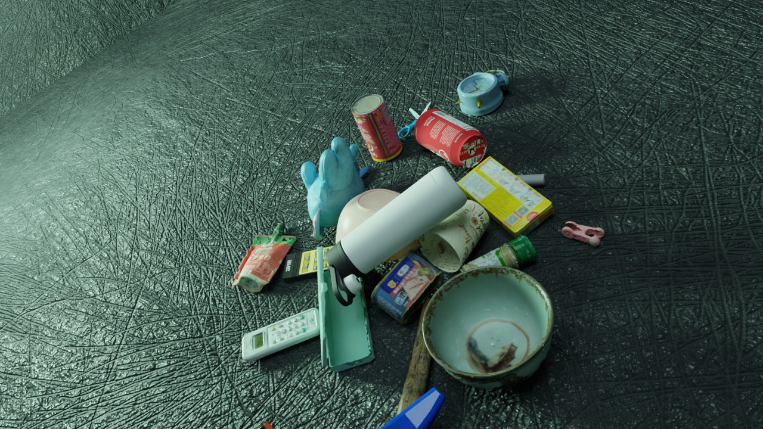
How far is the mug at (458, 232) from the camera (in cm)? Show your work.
Endpoints: (484, 209), (430, 263)
Physical span ≈ 12.0 cm
Apparent span = √((484 - 430)² + (263 - 209)²) = 76 px
Focal length ≈ 550 px
Distance = focal length · physical span / apparent span = 550 · 12.0 / 76 = 86.8 cm
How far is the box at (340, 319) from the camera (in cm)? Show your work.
Endpoints: (325, 248), (337, 372)
Physical span ≈ 18.7 cm
Apparent span = √((337 - 325)² + (372 - 248)²) = 125 px
Distance = focal length · physical span / apparent span = 550 · 18.7 / 125 = 82.3 cm
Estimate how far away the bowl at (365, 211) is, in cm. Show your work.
Endpoints: (336, 240), (418, 241)
Physical span ≈ 13.7 cm
Apparent span = √((418 - 336)² + (241 - 240)²) = 82 px
Distance = focal length · physical span / apparent span = 550 · 13.7 / 82 = 91.9 cm
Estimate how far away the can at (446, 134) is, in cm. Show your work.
Endpoints: (416, 119), (482, 158)
Physical span ≈ 14.4 cm
Apparent span = √((482 - 416)² + (158 - 119)²) = 77 px
Distance = focal length · physical span / apparent span = 550 · 14.4 / 77 = 102.9 cm
